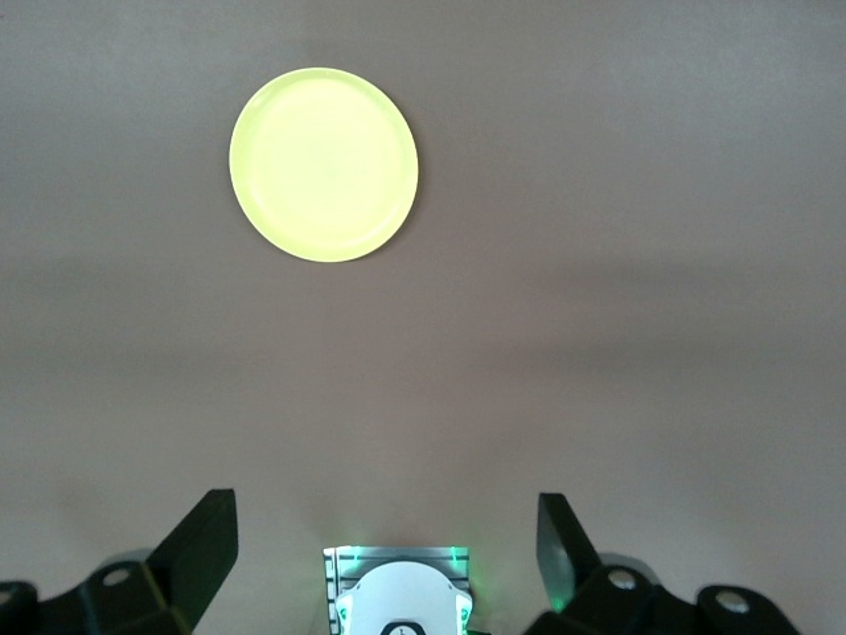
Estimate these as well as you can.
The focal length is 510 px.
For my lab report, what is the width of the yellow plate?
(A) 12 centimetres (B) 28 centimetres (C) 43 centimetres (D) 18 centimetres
(D)
